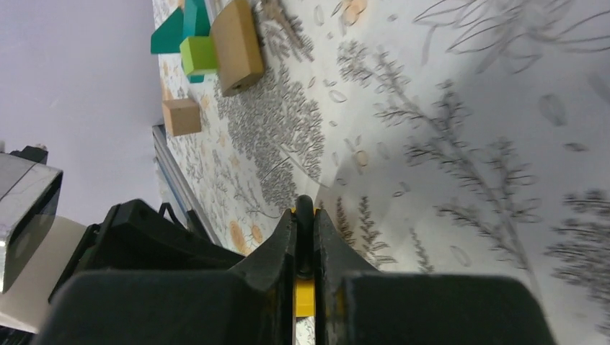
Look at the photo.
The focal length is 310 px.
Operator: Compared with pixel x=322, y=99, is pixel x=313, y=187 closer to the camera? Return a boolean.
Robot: False
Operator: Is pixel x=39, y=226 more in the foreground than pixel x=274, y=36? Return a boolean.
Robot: True
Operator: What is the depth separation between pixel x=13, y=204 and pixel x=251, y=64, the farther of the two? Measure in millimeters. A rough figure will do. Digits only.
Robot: 71
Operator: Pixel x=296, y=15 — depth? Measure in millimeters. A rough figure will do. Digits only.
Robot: 162
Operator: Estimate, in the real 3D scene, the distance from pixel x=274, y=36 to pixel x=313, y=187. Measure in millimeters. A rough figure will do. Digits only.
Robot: 92
